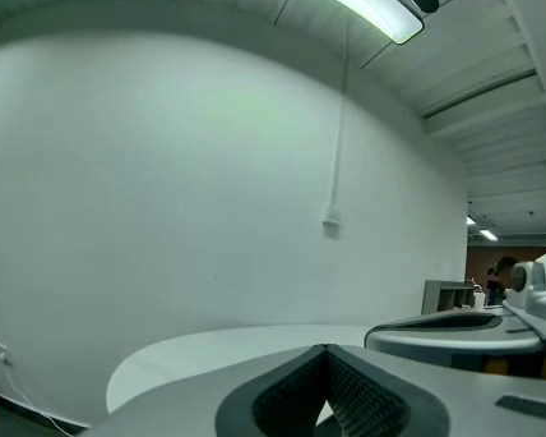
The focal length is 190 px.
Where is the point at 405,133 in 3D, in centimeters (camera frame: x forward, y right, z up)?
(125.2, 98.4, 71.5)

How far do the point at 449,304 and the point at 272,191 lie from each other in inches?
64.77

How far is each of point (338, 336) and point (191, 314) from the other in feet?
2.082

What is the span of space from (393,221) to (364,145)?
0.529 metres

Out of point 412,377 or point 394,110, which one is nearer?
point 412,377

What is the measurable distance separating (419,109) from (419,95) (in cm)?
16.6

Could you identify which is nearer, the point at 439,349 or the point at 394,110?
the point at 439,349

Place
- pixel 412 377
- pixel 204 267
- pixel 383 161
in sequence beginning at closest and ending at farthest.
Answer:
1. pixel 412 377
2. pixel 204 267
3. pixel 383 161

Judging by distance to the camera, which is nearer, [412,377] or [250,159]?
[412,377]

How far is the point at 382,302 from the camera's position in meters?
0.986

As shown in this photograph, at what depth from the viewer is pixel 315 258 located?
906mm

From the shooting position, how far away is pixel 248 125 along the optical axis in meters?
0.907

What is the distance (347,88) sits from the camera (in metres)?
1.127

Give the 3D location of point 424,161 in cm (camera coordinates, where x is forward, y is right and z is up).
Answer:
(129.2, 121.8, 53.3)

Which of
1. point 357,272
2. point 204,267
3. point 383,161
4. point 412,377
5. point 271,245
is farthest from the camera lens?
point 383,161

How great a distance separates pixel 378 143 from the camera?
3.726 ft

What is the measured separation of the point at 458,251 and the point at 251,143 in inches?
82.02

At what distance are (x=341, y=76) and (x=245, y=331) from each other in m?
1.584

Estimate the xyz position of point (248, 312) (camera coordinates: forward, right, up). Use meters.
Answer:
(0.786, -0.121, -0.401)

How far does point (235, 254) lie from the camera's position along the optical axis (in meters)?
0.814

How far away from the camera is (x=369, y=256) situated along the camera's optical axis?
1.000m

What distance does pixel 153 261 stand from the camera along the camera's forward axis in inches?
28.58

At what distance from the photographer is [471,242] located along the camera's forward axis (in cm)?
360.3
